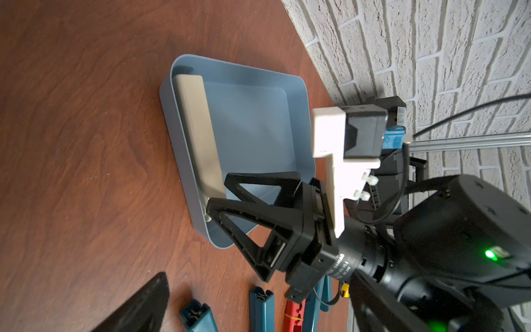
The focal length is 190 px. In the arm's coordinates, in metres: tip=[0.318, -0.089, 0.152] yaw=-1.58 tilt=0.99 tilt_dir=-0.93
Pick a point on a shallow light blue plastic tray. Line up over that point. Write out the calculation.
Shallow light blue plastic tray: pixel (252, 115)
Spot straight below the gripper: (150, 230)
Offset right in the image ~ 0.143 m
Offset up in the image ~ 0.145 m
Image right, in the arm's axes = (cos(yaw), sin(yaw)) = (cos(-1.58), sin(-1.58)) = (-0.009, -1.000)
Image up, in the arm's axes = (-sin(yaw), cos(yaw)) = (1.000, -0.009)
Move = offset right * image right + offset up * image up = 0.143 * (-0.009, -1.000) + 0.145 * (1.000, -0.009) = (0.144, -0.144) m
New position = tip + move = (0.318, -0.089) + (0.144, -0.144) = (0.462, -0.233) m
Distance to move = sqrt(0.144**2 + (-0.144)**2) = 0.204 m
Lined up already (within 0.02 m)? 0.204 >= 0.02, so no
